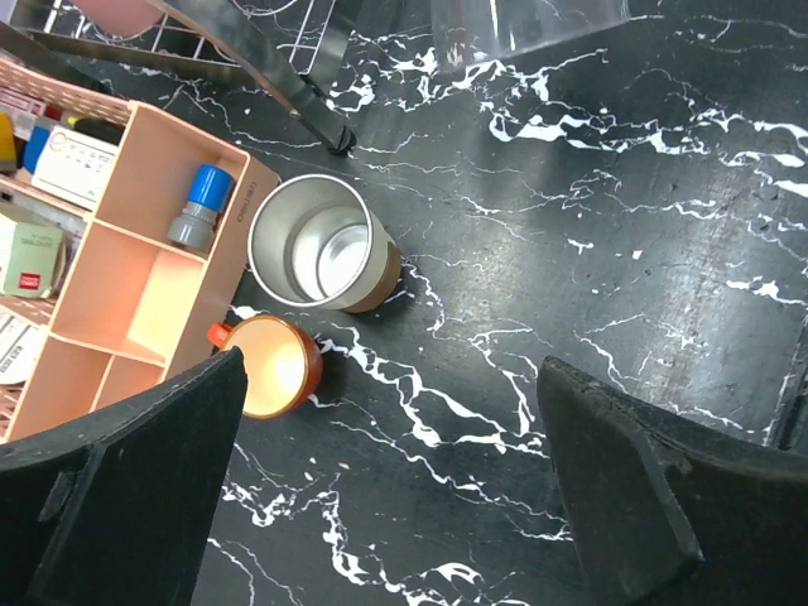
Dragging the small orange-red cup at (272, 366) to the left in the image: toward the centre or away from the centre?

Away from the centre

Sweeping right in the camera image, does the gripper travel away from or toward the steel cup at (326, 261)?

Away from

